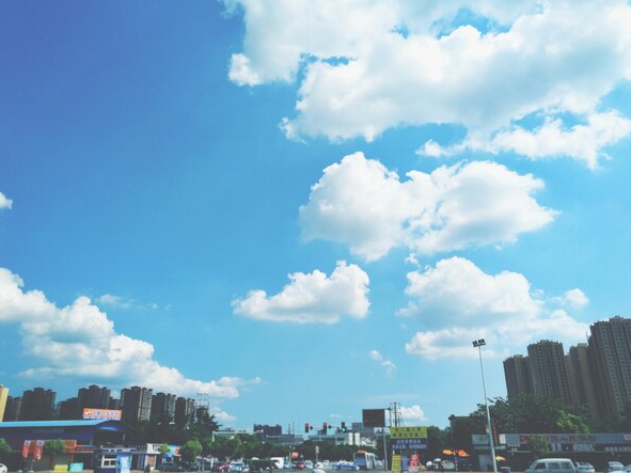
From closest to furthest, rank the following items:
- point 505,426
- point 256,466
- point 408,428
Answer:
point 256,466 → point 408,428 → point 505,426

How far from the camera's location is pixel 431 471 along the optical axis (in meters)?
65.2

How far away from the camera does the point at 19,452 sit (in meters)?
66.9

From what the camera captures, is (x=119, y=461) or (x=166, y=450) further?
(x=166, y=450)

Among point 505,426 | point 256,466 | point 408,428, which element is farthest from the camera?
point 505,426

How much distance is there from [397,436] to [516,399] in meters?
30.0

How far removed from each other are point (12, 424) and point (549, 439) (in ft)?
256

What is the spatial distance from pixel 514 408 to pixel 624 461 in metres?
19.2

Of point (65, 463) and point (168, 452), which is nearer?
point (65, 463)

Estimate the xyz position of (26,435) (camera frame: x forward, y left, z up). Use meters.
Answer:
(68.43, 44.07, -30.32)

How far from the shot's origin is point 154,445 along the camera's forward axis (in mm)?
74547

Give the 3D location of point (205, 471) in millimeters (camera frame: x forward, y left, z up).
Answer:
(69858, 17098, -36597)

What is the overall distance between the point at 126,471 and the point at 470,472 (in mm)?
46625

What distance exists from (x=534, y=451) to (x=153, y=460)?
191 feet

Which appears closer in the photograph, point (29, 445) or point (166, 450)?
point (29, 445)

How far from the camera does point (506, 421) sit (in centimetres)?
7451

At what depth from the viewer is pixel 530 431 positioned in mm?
70205

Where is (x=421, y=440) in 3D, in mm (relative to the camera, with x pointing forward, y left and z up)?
(57868, -13610, -26300)

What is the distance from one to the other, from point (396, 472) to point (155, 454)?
41.8 meters

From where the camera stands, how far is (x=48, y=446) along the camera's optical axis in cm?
6130

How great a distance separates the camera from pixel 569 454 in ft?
191

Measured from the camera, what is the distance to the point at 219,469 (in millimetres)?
65940
